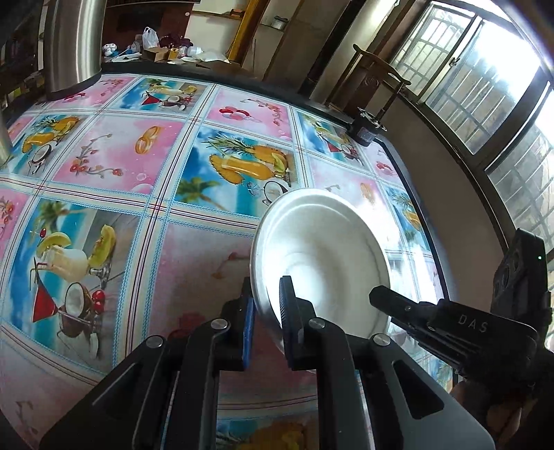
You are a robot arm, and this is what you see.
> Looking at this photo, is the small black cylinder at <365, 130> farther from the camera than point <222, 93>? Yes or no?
yes
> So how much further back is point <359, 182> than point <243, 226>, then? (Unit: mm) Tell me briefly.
by 113 millimeters
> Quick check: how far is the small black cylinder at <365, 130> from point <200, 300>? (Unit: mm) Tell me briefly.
approx 409 millimeters
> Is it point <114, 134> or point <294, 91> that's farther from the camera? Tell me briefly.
The more distant is point <294, 91>.
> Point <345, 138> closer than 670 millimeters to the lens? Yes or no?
yes
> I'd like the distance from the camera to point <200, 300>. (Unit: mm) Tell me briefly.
Somewhere near 136 millimeters.
